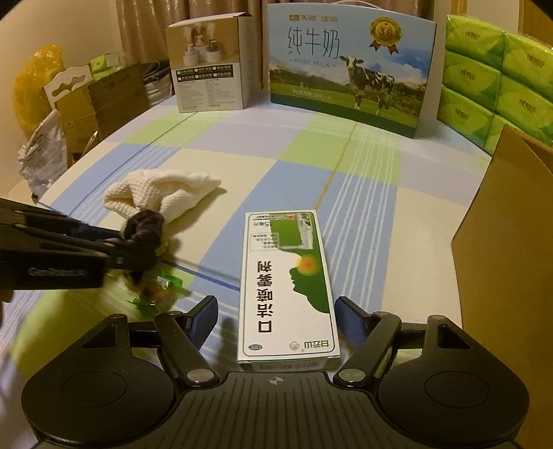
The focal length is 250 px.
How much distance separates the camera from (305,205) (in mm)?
246

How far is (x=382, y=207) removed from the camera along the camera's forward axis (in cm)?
24.2

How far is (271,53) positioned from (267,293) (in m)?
0.422

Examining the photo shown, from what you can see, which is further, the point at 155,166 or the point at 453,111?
the point at 453,111

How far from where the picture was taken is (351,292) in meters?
0.183

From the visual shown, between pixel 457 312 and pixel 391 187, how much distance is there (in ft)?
0.510

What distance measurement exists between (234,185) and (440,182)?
0.252 m

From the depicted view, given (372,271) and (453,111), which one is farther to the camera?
(453,111)

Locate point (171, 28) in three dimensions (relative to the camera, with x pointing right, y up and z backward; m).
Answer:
(-0.178, 0.361, -0.305)

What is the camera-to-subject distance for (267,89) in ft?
1.575

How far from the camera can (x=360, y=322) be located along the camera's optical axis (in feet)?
0.340

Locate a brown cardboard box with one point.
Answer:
(508, 249)

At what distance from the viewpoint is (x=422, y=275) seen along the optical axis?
188 millimetres

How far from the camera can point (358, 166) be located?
0.292 m

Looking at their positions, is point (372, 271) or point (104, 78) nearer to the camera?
point (372, 271)

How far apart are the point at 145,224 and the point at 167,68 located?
1381mm

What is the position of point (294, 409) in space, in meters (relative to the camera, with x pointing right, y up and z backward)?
(0.004, -0.037, -0.047)

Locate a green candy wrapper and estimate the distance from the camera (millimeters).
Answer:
(156,292), 175 millimeters

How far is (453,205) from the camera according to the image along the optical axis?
0.802 ft
